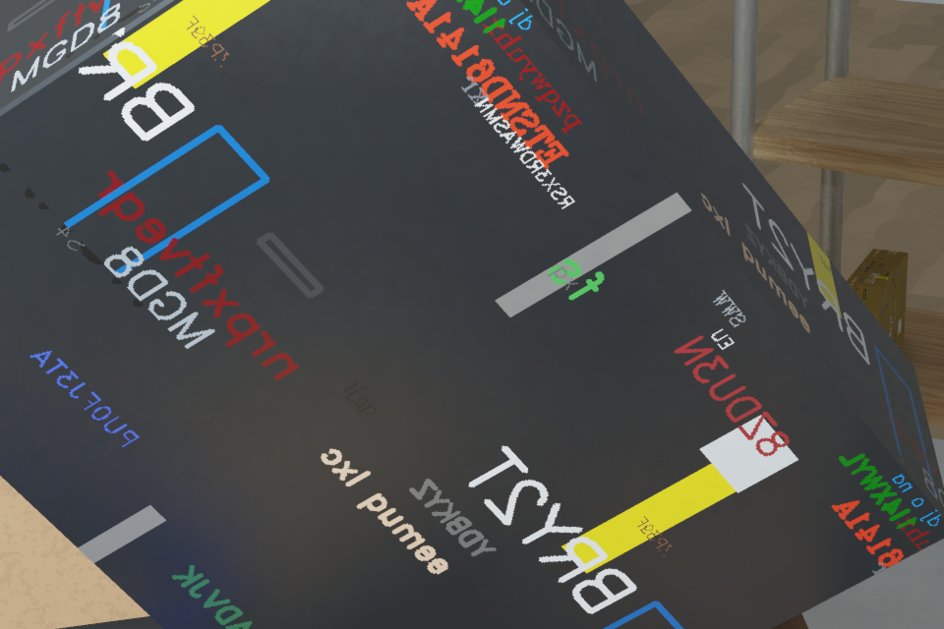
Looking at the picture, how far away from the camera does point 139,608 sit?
0.79 m

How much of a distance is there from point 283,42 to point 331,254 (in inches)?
1.89

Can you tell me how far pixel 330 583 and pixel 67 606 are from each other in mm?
203

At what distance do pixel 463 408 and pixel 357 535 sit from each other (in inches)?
1.57

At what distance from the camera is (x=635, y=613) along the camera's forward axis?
61.1 centimetres

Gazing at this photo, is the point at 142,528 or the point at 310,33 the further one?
the point at 142,528

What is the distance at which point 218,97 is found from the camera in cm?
53.3

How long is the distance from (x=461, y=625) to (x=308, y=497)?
0.157ft

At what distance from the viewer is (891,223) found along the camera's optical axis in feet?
13.32

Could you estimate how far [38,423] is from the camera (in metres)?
0.58

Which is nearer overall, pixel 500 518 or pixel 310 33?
pixel 310 33

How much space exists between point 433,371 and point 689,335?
2.03 inches

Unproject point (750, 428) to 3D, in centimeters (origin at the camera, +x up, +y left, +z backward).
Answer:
(-2.3, -5.7, -58.2)

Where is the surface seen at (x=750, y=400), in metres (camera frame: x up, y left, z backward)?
(-0.017, -0.056, -0.578)

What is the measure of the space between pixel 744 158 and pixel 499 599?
107 mm

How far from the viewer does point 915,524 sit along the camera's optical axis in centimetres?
59.8

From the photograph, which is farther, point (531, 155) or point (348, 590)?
point (348, 590)

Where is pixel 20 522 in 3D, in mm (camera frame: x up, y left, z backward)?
(-57, 123, -778)

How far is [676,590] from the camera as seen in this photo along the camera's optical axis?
607mm

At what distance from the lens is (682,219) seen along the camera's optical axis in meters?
0.55

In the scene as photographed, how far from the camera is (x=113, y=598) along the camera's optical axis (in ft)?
2.59
